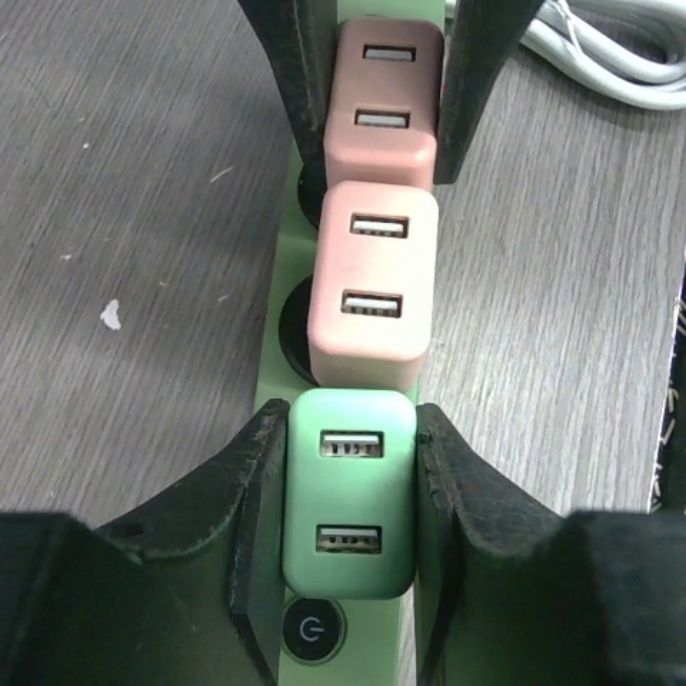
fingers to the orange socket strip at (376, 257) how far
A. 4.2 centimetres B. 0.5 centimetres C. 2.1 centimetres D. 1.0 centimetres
A. 4.2 centimetres
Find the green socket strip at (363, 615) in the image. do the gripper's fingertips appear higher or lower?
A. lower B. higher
B. higher
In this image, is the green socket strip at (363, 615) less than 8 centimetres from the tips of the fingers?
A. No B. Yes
B. Yes
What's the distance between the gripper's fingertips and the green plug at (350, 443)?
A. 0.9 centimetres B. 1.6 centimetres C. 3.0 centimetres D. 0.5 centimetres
C. 3.0 centimetres
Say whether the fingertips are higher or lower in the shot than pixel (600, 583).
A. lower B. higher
B. higher
